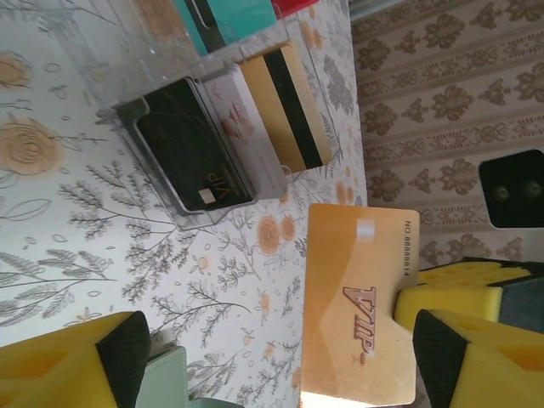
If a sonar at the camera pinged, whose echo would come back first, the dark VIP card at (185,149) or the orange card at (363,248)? the orange card
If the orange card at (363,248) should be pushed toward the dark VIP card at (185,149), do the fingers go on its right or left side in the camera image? right
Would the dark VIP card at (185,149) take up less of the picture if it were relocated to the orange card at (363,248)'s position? no
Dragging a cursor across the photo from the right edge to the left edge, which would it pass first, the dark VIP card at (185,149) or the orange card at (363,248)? the orange card
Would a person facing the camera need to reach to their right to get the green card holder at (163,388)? yes
